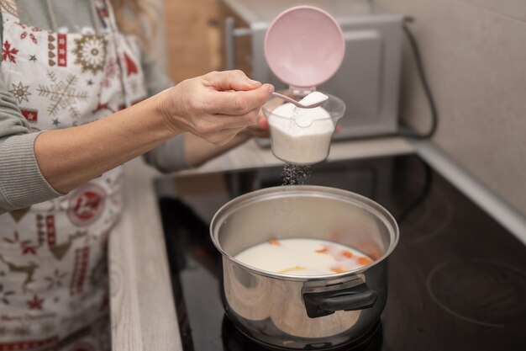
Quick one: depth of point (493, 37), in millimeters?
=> 1178 millimetres
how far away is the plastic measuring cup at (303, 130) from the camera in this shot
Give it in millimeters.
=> 998 millimetres
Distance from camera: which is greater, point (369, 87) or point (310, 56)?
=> point (369, 87)
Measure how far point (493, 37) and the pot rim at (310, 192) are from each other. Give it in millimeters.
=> 333 millimetres
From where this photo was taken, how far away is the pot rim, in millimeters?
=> 1062 millimetres
